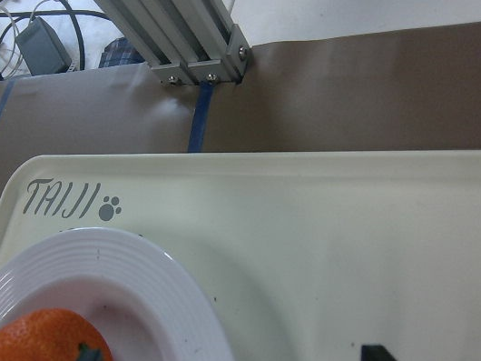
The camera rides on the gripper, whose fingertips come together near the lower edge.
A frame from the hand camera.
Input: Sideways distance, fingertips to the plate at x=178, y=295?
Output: 0.9 inches to the left
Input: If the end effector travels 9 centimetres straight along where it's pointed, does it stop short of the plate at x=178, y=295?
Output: no
